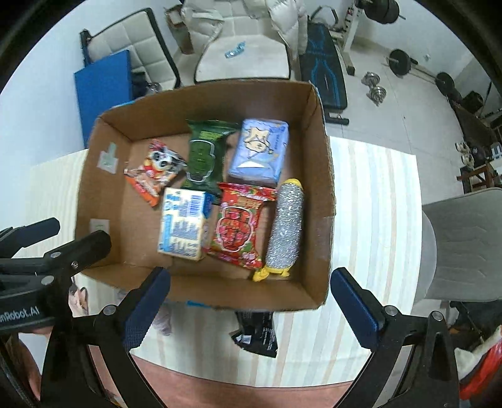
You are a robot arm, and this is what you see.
Prompt: Depth estimate for the cardboard box at (215, 282), please.
Response: 10.1 in.

Prompt: Depth estimate for the smoother blue plastic-wrapped pack, please.
Response: 10.4 in.

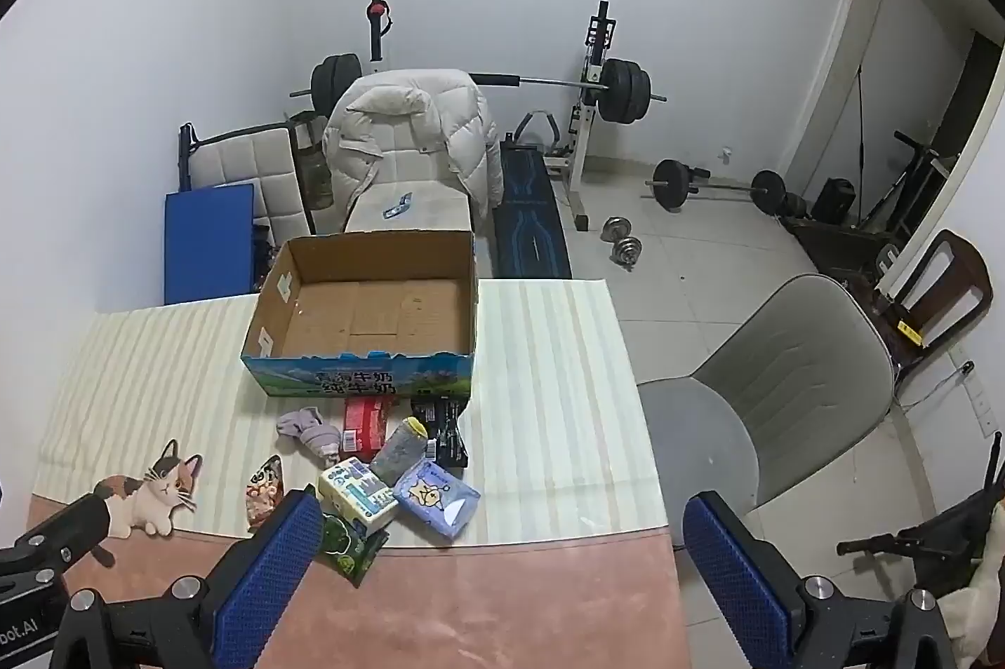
Prompt: Depth estimate for the smoother blue plastic-wrapped pack, please.
Response: 20.2 in.

Prompt: Depth estimate for the box at (356, 313), please.
Response: 26.7 in.

